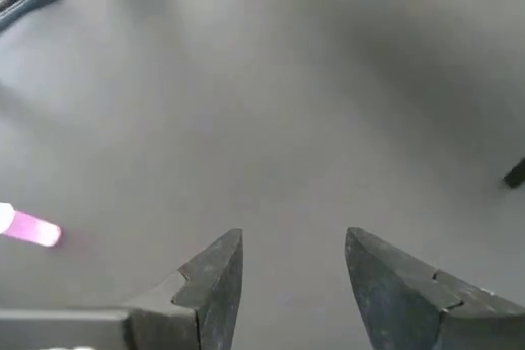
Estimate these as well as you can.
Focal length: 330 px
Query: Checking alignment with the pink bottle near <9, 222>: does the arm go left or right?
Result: left
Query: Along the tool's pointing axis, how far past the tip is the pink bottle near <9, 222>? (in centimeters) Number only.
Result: 16.2
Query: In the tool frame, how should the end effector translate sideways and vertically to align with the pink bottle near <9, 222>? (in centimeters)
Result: left 23.5, down 7.7
